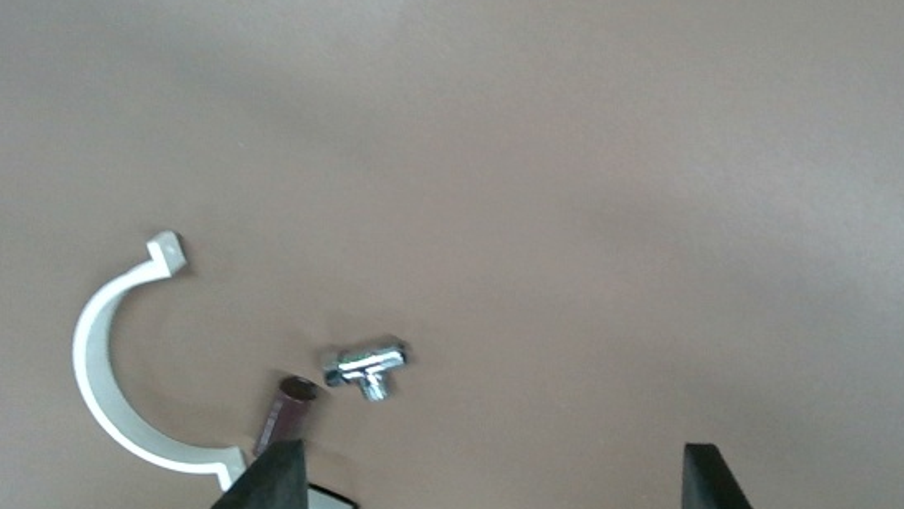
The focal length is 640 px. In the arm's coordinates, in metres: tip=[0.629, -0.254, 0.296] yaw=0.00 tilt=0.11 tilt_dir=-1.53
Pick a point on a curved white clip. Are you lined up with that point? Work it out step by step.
Curved white clip: at (111, 389)
Spot straight below the gripper: (517, 243)
Error right in the image ≈ -0.311 m
Error up in the image ≈ -0.107 m
Image right, in the arm's axes = (cos(yaw), sin(yaw)) = (cos(0.00), sin(0.00)) = (1.000, 0.000)
Image up, in the arm's axes = (-sin(yaw), cos(yaw)) = (0.000, 1.000)
Move = error right × image right + error up × image up = -0.311 × (1.000, 0.000) + (-0.107) × (0.000, 1.000) = (-0.311, -0.107) m
New position = tip + move = (0.629, -0.254) + (-0.311, -0.107) = (0.318, -0.361) m
Distance to move = √((-0.311)² + (-0.107)²) = 0.329 m
Lined up (within 0.02 m)? 0.329 ≥ 0.02, so no
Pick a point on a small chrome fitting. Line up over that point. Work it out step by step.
Small chrome fitting: at (367, 366)
Spot straight below the gripper: (517, 243)
Error right in the image ≈ -0.110 m
Error up in the image ≈ -0.085 m
Image right, in the arm's axes = (cos(yaw), sin(yaw)) = (cos(0.00), sin(0.00)) = (1.000, 0.000)
Image up, in the arm's axes = (-sin(yaw), cos(yaw)) = (0.000, 1.000)
Move = error right × image right + error up × image up = -0.110 × (1.000, 0.000) + (-0.085) × (0.000, 1.000) = (-0.110, -0.085) m
New position = tip + move = (0.629, -0.254) + (-0.110, -0.085) = (0.519, -0.339) m
Distance to move = √((-0.110)² + (-0.085)²) = 0.139 m
Already lined up (within 0.02 m)? 0.139 ≥ 0.02, so no
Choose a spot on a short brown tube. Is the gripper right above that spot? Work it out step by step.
Short brown tube: at (285, 405)
Spot straight below the gripper: (517, 243)
Error right in the image ≈ -0.171 m
Error up in the image ≈ -0.112 m
Image right, in the arm's axes = (cos(yaw), sin(yaw)) = (cos(0.00), sin(0.00)) = (1.000, 0.000)
Image up, in the arm's axes = (-sin(yaw), cos(yaw)) = (0.000, 1.000)
Move = error right × image right + error up × image up = -0.171 × (1.000, 0.000) + (-0.112) × (0.000, 1.000) = (-0.171, -0.112) m
New position = tip + move = (0.629, -0.254) + (-0.171, -0.112) = (0.458, -0.366) m
Distance to move = √((-0.171)² + (-0.112)²) = 0.204 m
Lined up (within 0.02 m)? 0.204 ≥ 0.02, so no
